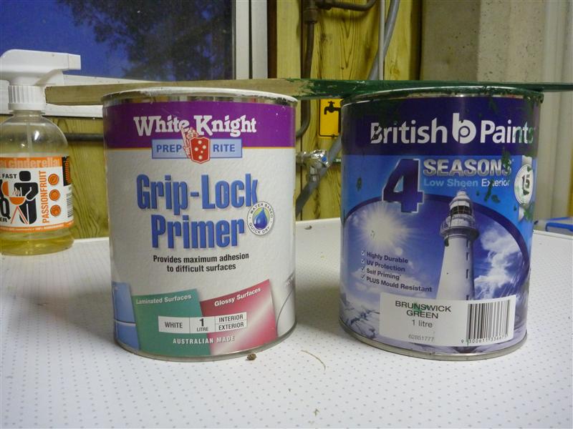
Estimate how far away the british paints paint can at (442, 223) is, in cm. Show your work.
Edge pixels: (442, 87), (442, 359)
Real size ≈ 16.2 cm
Apparent size = 359 - 87 = 272 px
Focal length ≈ 460 px
Depth = focal length · real size / apparent size = 460 · 16.2 / 272 = 27.4 cm
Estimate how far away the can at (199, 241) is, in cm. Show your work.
Edge pixels: (199, 87), (199, 360)
Real size ≈ 16.2 cm
Apparent size = 360 - 87 = 273 px
Depth = focal length · real size / apparent size = 460 · 16.2 / 273 = 27.3 cm
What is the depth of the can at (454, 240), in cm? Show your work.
Edge pixels: (440, 87), (440, 359)
Real size ≈ 16.2 cm
Apparent size = 359 - 87 = 272 px
Depth = focal length · real size / apparent size = 460 · 16.2 / 272 = 27.4 cm
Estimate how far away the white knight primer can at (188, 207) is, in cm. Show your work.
Edge pixels: (200, 87), (200, 360)
Real size ≈ 16.2 cm
Apparent size = 360 - 87 = 273 px
Depth = focal length · real size / apparent size = 460 · 16.2 / 273 = 27.3 cm
